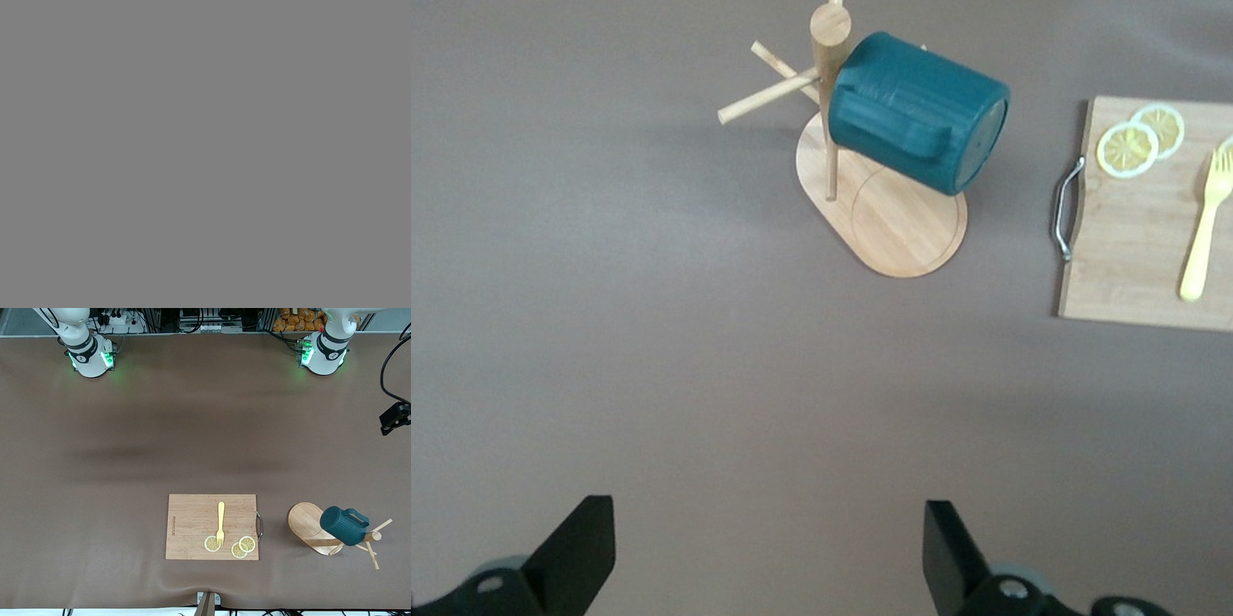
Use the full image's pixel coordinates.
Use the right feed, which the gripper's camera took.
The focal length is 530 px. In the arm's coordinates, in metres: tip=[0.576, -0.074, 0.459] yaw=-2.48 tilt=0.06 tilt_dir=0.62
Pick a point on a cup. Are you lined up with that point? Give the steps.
Cup: at (914, 113)
Where the gripper would land: (819, 349)
Error right in the picture: about 0.070 m
Error up in the picture: about 0.180 m
Picture right, in the arm's axes = (cos(yaw), sin(yaw)) = (cos(-2.48), sin(-2.48)) = (-0.789, -0.614)
Picture up, in the arm's axes = (-sin(yaw), cos(yaw)) = (0.614, -0.789)
Move = error right * picture right + error up * picture up = 0.070 * (-0.789, -0.614) + 0.180 * (0.614, -0.789) = (0.055, -0.185) m
Goal = tip + move = (0.576, -0.074) + (0.055, -0.185) = (0.631, -0.259) m
Distance to move = sqrt(0.055^2 + (-0.185)^2) = 0.193 m
Lined up (within 0.02 m)? 0.193 >= 0.02, so no
